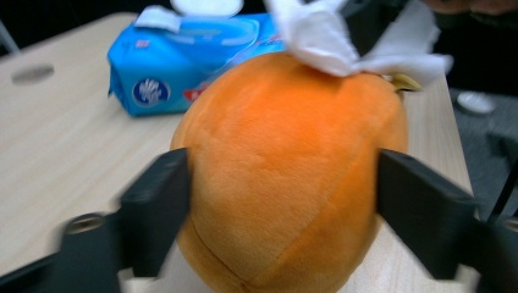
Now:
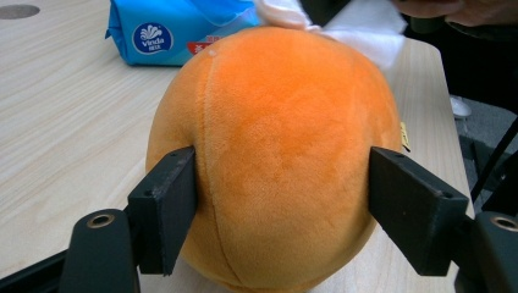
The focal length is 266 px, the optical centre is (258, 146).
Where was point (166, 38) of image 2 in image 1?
[163, 90]
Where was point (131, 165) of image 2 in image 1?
hidden
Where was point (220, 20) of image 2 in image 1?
[212, 67]
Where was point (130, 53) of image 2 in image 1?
[131, 106]
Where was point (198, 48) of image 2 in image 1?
[194, 94]
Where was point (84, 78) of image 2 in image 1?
[93, 135]
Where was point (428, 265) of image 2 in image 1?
on the gripper
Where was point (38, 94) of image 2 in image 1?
[52, 156]
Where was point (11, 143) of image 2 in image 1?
[28, 209]
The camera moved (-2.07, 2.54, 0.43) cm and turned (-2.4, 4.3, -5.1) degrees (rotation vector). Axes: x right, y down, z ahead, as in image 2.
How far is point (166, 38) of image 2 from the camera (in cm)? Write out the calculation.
Match in image 1: (163, 90)
Lens distortion: small
Corrected for the turn = (163, 90) rotated by (2.4, -4.3, 5.1) degrees = (145, 67)
Disparity in y = 67 - 38 = 29 px
Pixels from centre = 67 - 146 = -79 px
Depth = (focal length × move down - pixels from centre × move ahead) / disparity = (266 × 2.54 - (-79) × 0.43) / 29 = (675.64 - (-33.97)) / 29 = 709.61 / 29 = 24.5 cm
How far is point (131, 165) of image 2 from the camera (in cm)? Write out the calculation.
Match in image 1: hidden, so can't triangulate
Depth ≈ 18.2 cm
